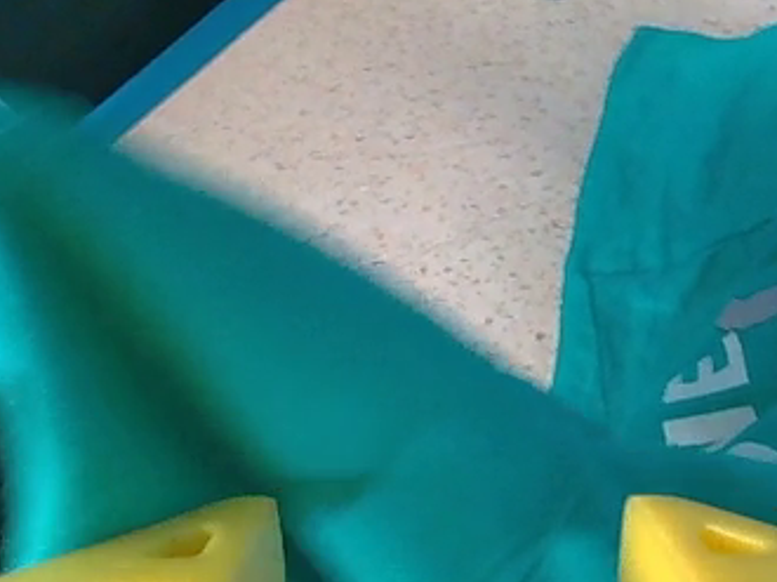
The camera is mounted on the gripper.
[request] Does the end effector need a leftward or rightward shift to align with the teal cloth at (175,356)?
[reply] Left.
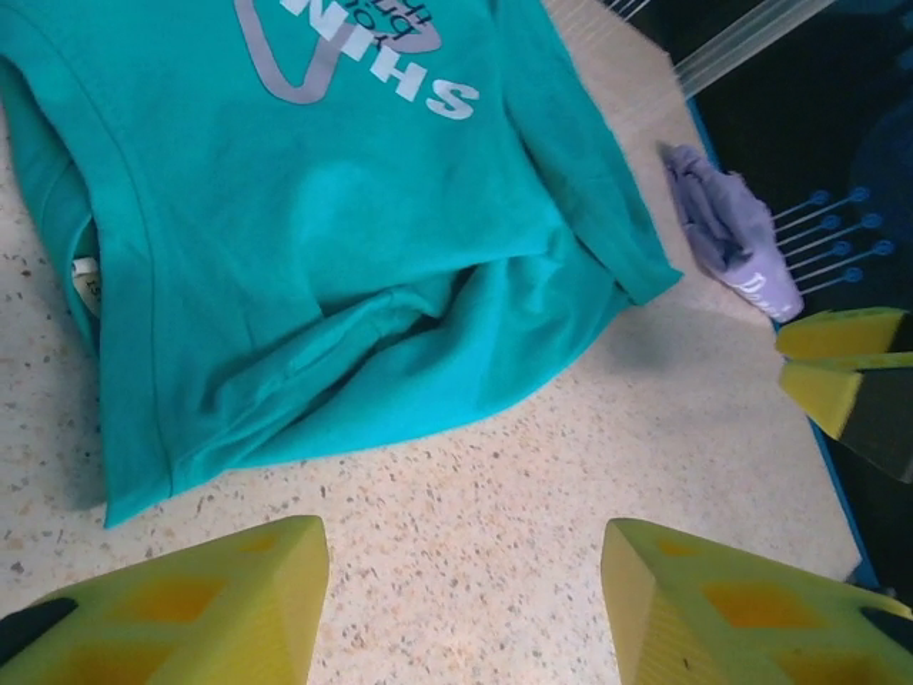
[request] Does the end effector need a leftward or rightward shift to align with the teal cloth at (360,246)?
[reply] Left.
